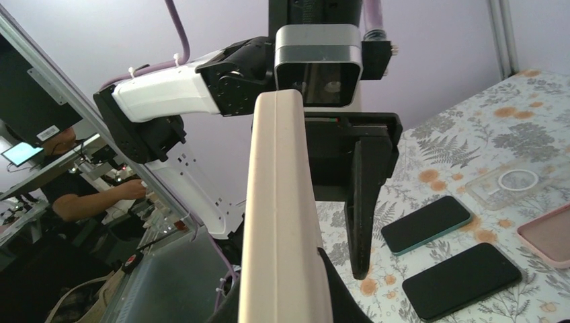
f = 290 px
hey which is further back, the pink case seen at (543, 235) or the blue phone seen at (444, 215) -> the blue phone
